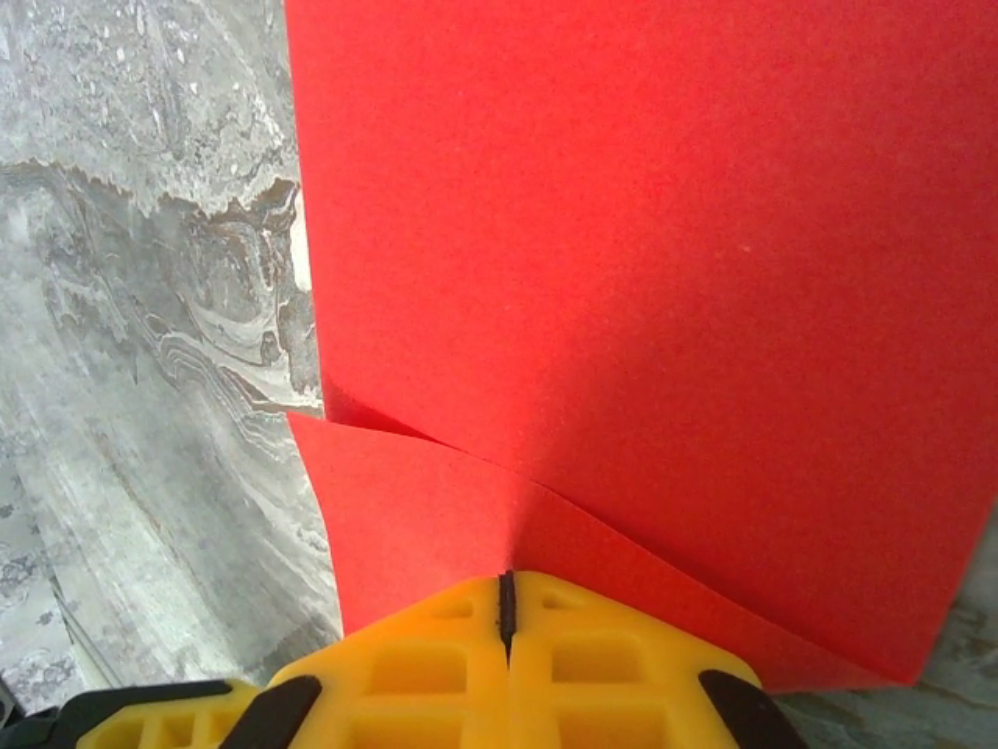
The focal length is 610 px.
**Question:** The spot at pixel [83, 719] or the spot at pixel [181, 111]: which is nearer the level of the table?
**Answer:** the spot at pixel [181, 111]

